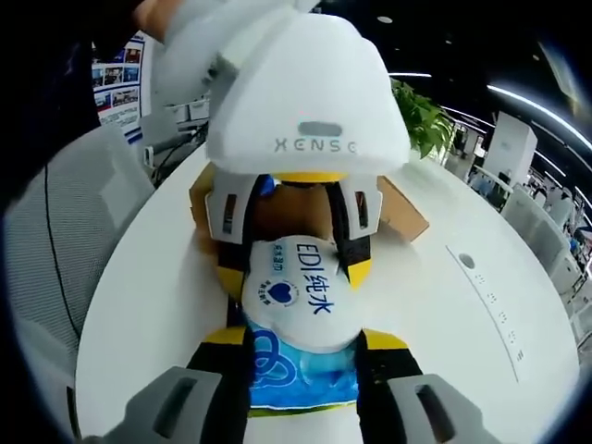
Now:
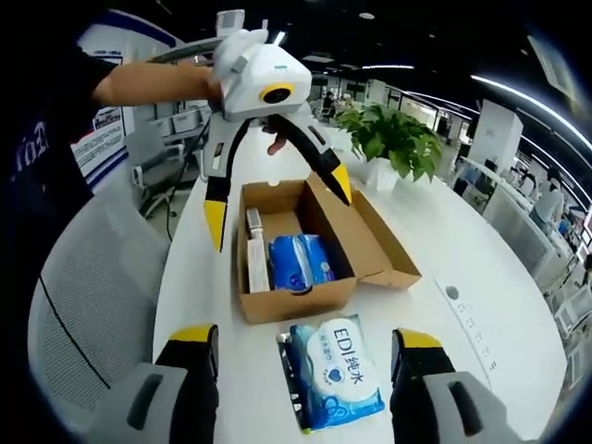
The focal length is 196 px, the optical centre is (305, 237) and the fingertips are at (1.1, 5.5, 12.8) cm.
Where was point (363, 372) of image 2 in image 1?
[332, 299]
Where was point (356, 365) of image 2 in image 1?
[322, 287]
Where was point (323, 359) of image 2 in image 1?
[268, 268]
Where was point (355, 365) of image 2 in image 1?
[321, 287]
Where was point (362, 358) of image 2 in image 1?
[334, 279]
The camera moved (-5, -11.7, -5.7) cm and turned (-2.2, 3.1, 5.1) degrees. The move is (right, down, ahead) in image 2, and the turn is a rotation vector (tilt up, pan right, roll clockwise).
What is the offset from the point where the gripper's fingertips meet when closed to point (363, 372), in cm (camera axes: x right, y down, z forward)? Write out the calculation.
Same point in image 1: (332, 299)
Lens distortion: too large to triangulate
Depth ≈ 17.4 cm
Right of the camera ≈ 6.5 cm
Down from the camera ≈ 15.1 cm
From the fingertips = (right, down, depth) − fingertips = (6.5, 15.1, 17.4) − (1.1, 5.5, 12.8) = (5.4, 9.6, 4.6) cm
Would closing now pinch that exact spot? no
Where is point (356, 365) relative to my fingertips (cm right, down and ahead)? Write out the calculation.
Same point in image 1: (322, 287)
Lens distortion: too large to triangulate
Depth ≈ 18.1 cm
Right of the camera ≈ 5.8 cm
Down from the camera ≈ 14.5 cm
From the fingertips = (right, down, depth) − fingertips = (5.8, 14.5, 18.1) − (1.1, 5.5, 12.8) = (4.7, 9.0, 5.3) cm
Would closing now pinch that exact spot? no
